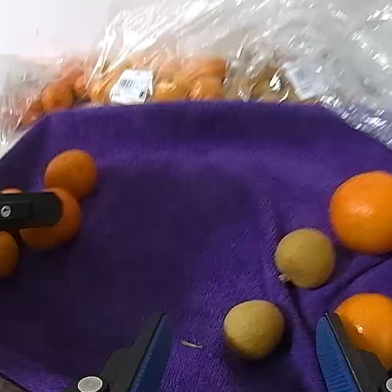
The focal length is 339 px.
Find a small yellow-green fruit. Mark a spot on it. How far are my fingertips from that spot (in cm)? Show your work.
Where the fingertips would meet: pixel (246, 327), depth ≈ 12.9 cm
Small yellow-green fruit: pixel (253, 329), depth ≈ 12.9 cm
Forward = object depth - fingertip depth = 12.9 - 12.9 = 0.0 cm
Right of the fingertips ≈ 0.3 cm
Down from the fingertips ≈ 0.1 cm
Straight-line distance = sqrt(forward^2 + right^2 + down^2) = sqrt(0.0^2 + 0.3^2 + 0.1^2) = 0.3 cm
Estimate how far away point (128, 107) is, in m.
0.247
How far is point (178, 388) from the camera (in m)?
0.133
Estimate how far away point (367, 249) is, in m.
0.155
